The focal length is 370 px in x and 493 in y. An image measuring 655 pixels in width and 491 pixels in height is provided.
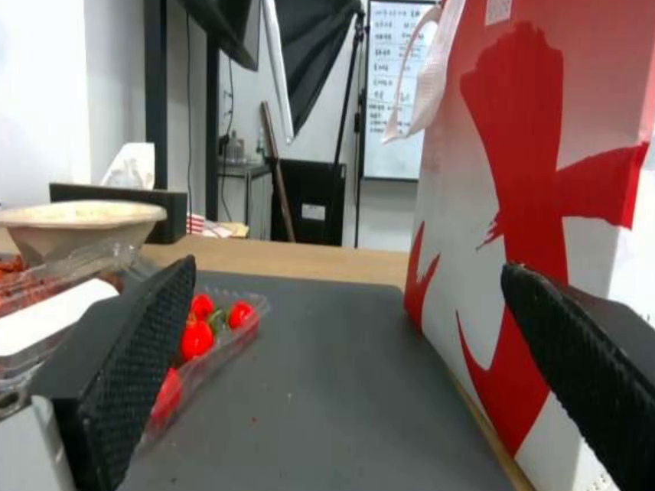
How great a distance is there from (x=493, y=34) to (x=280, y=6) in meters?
1.096

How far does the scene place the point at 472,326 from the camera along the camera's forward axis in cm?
31.2

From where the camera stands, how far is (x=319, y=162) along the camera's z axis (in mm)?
2692

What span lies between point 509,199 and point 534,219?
0.027 m

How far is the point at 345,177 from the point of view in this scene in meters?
2.704

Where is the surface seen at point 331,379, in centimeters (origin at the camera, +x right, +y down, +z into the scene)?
(0.4, 9.1, 33.6)

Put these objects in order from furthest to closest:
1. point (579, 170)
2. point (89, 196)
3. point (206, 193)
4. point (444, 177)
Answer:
point (206, 193)
point (89, 196)
point (444, 177)
point (579, 170)

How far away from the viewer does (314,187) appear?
2730 mm

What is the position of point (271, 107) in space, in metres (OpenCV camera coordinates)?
(-0.398, -0.731, 2.616)

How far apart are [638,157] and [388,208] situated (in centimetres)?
260.5

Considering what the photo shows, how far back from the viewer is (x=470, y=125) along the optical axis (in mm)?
311

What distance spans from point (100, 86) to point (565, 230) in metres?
0.924

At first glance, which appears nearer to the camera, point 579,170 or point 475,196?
point 579,170

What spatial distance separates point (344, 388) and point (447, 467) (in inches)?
3.97

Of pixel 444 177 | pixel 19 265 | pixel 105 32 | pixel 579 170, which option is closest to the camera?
pixel 579 170

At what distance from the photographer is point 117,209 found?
579 millimetres

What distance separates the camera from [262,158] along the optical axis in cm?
256.2

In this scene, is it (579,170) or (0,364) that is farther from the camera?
(0,364)

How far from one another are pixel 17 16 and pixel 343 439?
3.028 ft

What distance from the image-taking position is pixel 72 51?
75.3 centimetres

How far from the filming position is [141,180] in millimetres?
729

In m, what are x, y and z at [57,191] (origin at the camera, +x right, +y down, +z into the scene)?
(-0.506, -0.076, 0.676)

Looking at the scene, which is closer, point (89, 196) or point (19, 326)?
point (19, 326)
